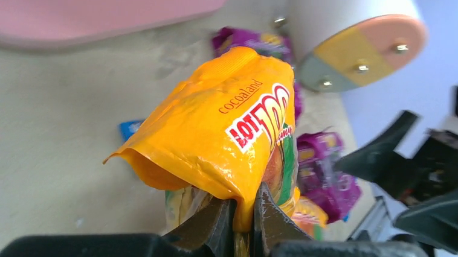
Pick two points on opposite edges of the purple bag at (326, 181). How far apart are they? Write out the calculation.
Real span ≈ 15.7 cm
Opposite edges: (308, 134), (341, 219)
Apparent span = sqrt((341 - 308)^2 + (219 - 134)^2) = 91 px
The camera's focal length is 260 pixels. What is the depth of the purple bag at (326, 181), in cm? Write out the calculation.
Distance from the camera = focal length * real span / apparent span = 260 * 15.7 / 91 = 44.9 cm
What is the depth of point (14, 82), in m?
0.216
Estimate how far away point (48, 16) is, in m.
0.223
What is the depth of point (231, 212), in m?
0.099
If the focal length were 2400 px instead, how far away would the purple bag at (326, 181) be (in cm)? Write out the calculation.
Distance from the camera = focal length * real span / apparent span = 2400 * 15.7 / 91 = 414.1 cm
